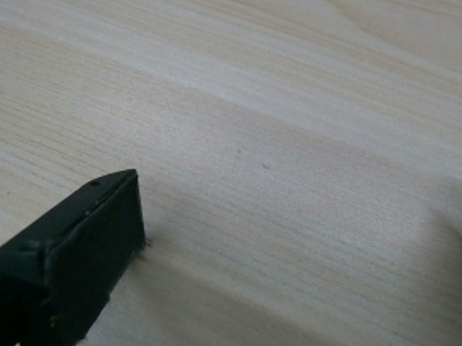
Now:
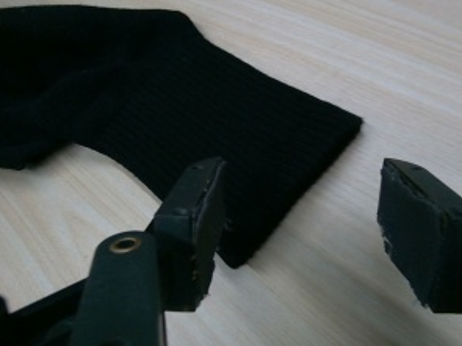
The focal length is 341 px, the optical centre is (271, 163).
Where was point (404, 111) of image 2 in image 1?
[8, 42]
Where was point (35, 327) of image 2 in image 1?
on the gripper
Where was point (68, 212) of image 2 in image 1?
out of view
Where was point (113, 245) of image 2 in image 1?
on the gripper
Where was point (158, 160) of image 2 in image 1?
out of view
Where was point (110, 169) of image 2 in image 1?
out of view
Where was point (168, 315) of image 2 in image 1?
out of view
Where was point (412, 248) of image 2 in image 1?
on the gripper
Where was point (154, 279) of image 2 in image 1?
on the gripper
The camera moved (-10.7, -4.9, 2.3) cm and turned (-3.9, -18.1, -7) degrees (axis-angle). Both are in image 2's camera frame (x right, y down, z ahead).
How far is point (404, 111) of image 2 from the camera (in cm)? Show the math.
Same point in image 1: (8, 42)
Lens distortion: small
Without the rotation = (8, 42) rotated by (3.9, 18.1, 7) degrees = (160, 15)
Disparity in x = 160 - 404 = -244 px
Pixels from centre = 160 - 271 = -111 px
Depth = (focal length * move right - pixels from centre * move ahead) / disparity = (341 * (-10.7) - (-111) * 2.3) / (-244) = (-3648.7 - (-255.3)) / (-244) = -3393.4 / (-244) = 13.9 cm
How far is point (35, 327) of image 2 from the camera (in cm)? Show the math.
Same point in image 1: it moves with the camera, so can't triangulate
Depth by eye ~ 5.9 cm
